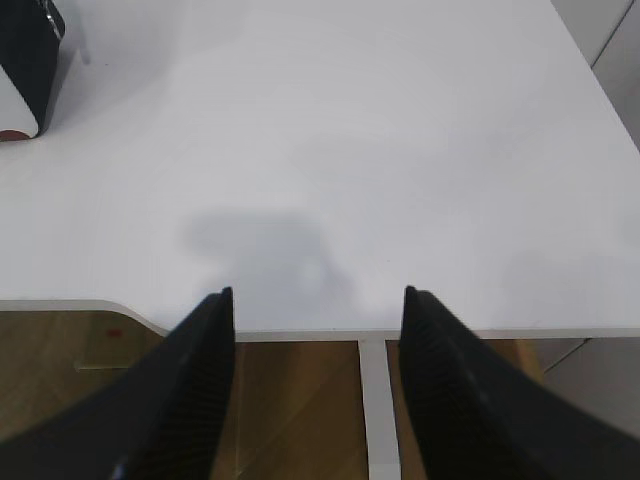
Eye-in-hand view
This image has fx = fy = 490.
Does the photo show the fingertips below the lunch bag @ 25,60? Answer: yes
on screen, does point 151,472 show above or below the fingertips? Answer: below
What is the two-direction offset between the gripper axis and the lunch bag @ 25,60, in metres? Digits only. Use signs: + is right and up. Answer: (-0.214, 0.030)
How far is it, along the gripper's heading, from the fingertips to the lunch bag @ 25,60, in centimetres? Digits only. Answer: 29.6
